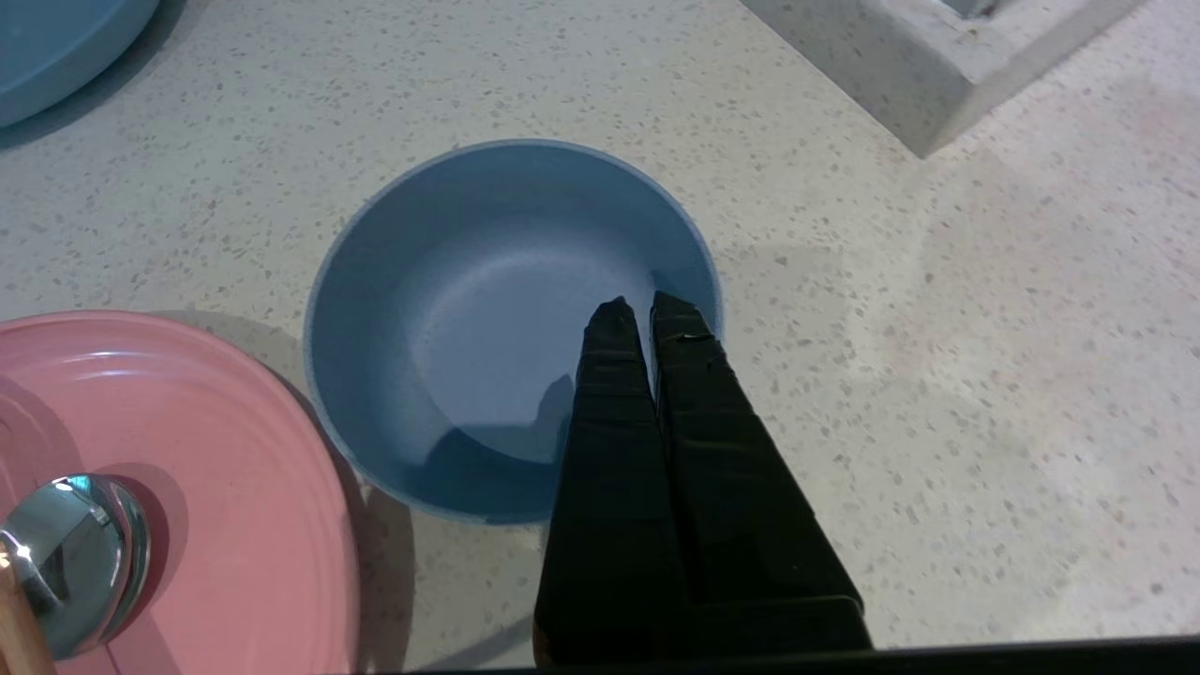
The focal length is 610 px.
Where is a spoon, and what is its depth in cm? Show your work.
Pixel: (69, 551)
Edge pixels: (50, 482), (118, 628)
Size in pixels = √((118 − 50)² + (628 − 482)²) = 161 px
Real size ≈ 5.0 cm
Depth = focal length × real size ÷ size in pixels = 610 × 5.0 ÷ 161 = 18.9 cm
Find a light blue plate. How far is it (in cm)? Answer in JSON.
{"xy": [57, 37], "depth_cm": 26.4}
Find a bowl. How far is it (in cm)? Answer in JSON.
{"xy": [469, 318], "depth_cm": 21.3}
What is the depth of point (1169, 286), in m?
0.219
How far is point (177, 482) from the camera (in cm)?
19.5
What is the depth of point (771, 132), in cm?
24.5
